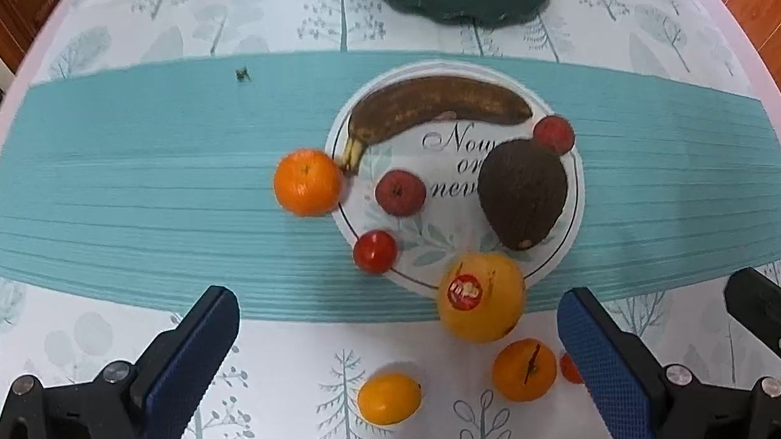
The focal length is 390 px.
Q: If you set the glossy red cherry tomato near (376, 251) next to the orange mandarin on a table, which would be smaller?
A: The glossy red cherry tomato.
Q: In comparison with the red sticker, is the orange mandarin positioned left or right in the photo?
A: Left.
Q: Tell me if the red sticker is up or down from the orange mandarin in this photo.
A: Down.
